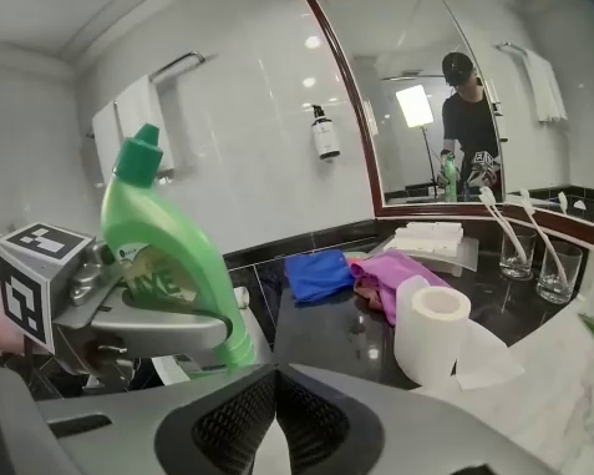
<question>What distance is the surface at [263, 342] from the camera at? [mm] Say it as you would aloud.</question>
<answer>Seven hundred nineteen millimetres.</answer>
<question>Please tell me the depth of the surface at [361, 363] as seen from the camera. [mm] Say it as you would aloud.</question>
<answer>Two hundred twenty-six millimetres.</answer>
<question>What's the distance to the wall dispenser at [321, 131] from the camera position? [mm] Say it as you would aloud.</question>
<answer>Five hundred thirty-six millimetres.</answer>
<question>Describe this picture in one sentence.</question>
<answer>A gripper holds a green bottle in a bathroom, beside a dark counter with cloths, a paper roll and toothbrushes in glasses, while a person in black shows in the mirror.</answer>
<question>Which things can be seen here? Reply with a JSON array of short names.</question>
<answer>["green bottle", "grippers", "black and white square markers", "blue cloth", "pink cloth", "paper roll", "glasses", "toothbrushes", "wall-mounted pump bottle", "towel rail", "white towels", "mirror", "person in the mirror", "bright light in the mirror"]</answer>
<question>what depth is the surface at [127, 183] at
[mm] Say it as you would aloud.</question>
<answer>One hundred millimetres.</answer>
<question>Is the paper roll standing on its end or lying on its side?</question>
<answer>Standing on its end</answer>
